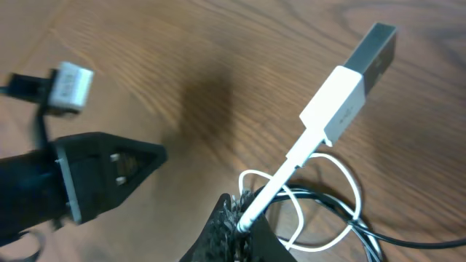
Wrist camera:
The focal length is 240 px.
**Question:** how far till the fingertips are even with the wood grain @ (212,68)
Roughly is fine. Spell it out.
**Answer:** Two hundred eighty-five millimetres

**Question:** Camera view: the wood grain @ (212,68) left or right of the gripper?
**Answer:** Left

